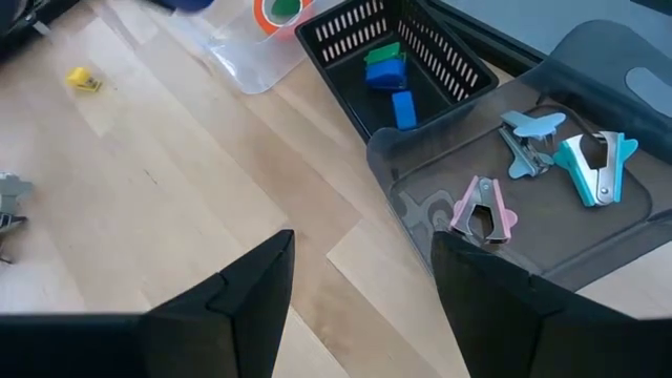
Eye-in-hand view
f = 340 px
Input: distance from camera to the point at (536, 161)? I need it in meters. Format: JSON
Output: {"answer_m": 0.27}
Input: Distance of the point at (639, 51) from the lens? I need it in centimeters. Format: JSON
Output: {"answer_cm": 22}
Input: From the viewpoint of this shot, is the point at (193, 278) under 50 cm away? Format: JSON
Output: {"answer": true}
